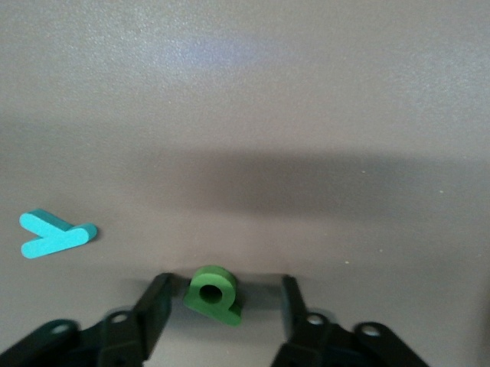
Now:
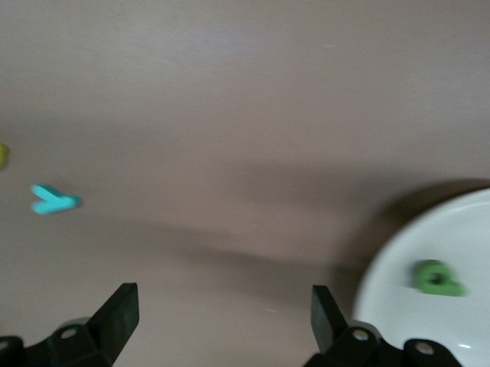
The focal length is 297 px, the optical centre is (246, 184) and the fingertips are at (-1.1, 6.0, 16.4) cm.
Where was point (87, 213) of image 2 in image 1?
[111, 250]
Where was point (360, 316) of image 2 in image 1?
out of view
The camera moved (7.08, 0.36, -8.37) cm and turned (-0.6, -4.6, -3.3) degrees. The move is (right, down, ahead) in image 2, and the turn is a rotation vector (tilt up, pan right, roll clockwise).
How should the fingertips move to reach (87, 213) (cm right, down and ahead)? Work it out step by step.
In image 1: (111, 250)
Lens distortion: small
Corrected for the turn = (111, 250) rotated by (0.6, 4.6, 3.3) degrees = (136, 238)
Disparity in x = 136 - 87 = 49 px
Pixels from centre = 136 - 246 = -110 px
Depth = (focal length × move right - pixels from centre × move ahead) / disparity = (297 × 7.08 - (-110) × (-8.37)) / 49 = (2102.76 - 920.7) / 49 = 1182.06 / 49 = 24.1 cm
Right of the camera = (x - centre x) × depth / focal length = (87 - 246) × 24.1 / 297 = -12.9 cm
Down from the camera = (y - centre y) × depth / focal length = (213 - 184) × 24.1 / 297 = 2.4 cm
From the fingertips = (right, down, depth) - fingertips = (-12.9, 2.4, 24.1) - (-1.1, 6.0, 16.4) = (-11.8, -3.6, 7.7) cm
Between the fingers? no
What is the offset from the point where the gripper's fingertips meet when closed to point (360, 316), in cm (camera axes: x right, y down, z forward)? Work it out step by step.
In image 1: out of view, so can't triangulate
Estimated depth ≈ 21.3 cm
Right of the camera = (x - centre x) × depth / focal length = (360 - 246) × 21.3 / 297 = 8.2 cm
Down from the camera = (y - centre y) × depth / focal length = (316 - 184) × 21.3 / 297 = 9.5 cm
From the fingertips = (right, down, depth) - fingertips = (8.2, 9.5, 21.3) - (-1.1, 6.0, 16.4) = (9.3, 3.5, 4.9) cm
Between the fingers? no
